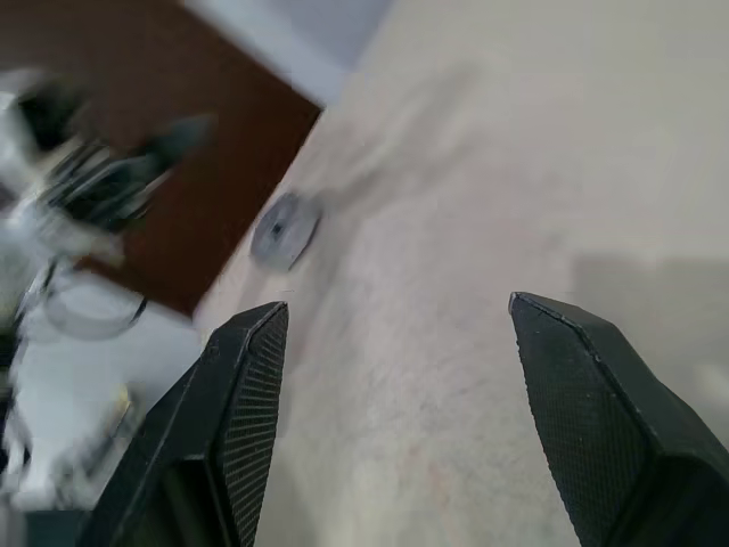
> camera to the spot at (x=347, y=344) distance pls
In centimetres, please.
~30.2 centimeters.
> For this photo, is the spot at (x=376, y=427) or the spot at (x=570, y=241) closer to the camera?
The spot at (x=570, y=241).
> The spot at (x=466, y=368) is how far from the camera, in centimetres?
~21.1 centimeters.
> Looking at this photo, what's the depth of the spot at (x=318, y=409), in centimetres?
~29.3 centimeters.
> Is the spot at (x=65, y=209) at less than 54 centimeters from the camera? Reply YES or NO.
YES.
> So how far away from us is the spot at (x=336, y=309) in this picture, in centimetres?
~34.0 centimeters.
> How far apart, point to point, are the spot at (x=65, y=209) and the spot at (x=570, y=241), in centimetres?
~28.9 centimeters.
